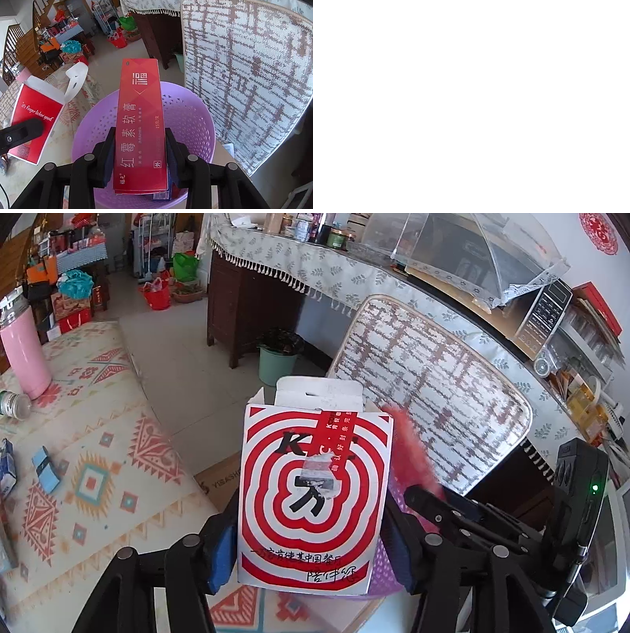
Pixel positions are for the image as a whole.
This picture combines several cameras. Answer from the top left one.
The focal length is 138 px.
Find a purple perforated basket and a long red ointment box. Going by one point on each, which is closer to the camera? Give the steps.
Purple perforated basket: pixel (191, 119), depth ≈ 23.4 cm
Long red ointment box: pixel (139, 108), depth ≈ 11.9 cm
Depths: 11.9 < 23.4
Closer: long red ointment box
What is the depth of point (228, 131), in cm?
37.1
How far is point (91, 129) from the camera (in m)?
0.237
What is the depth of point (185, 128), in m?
0.263
